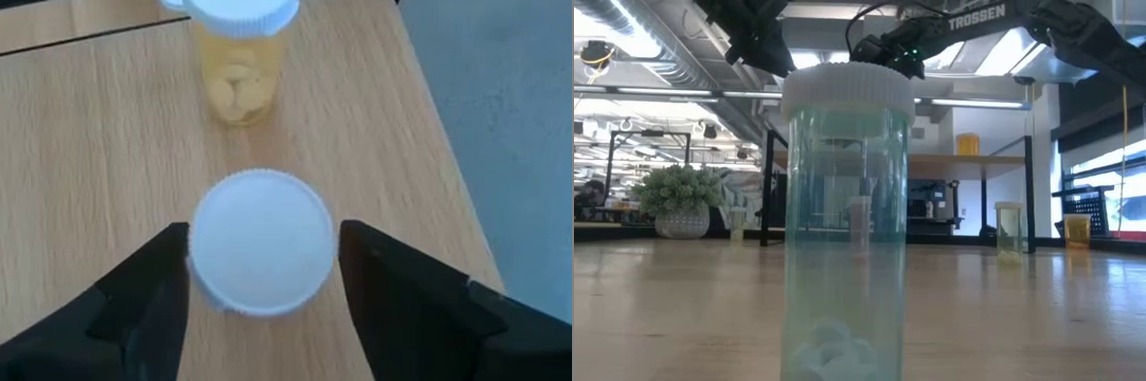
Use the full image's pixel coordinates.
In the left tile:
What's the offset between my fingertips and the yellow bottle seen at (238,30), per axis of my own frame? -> left: 0.007 m, then up: 0.048 m, then forward: 0.015 m
